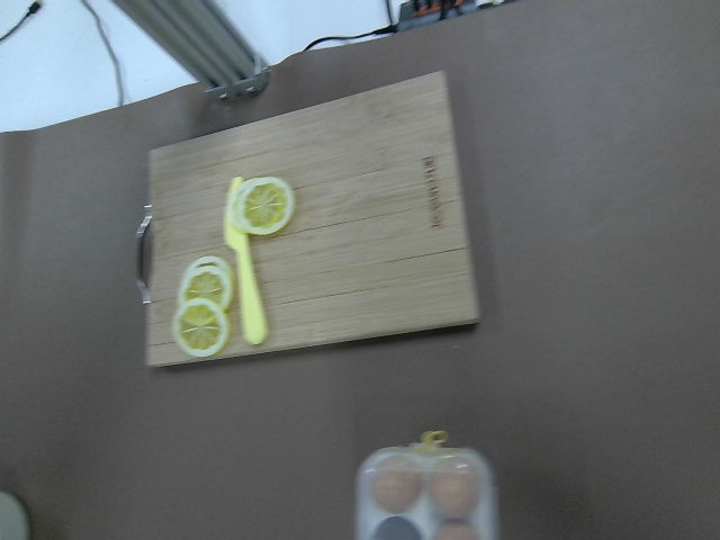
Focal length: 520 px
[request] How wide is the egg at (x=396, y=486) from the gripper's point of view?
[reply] 1.4 inches
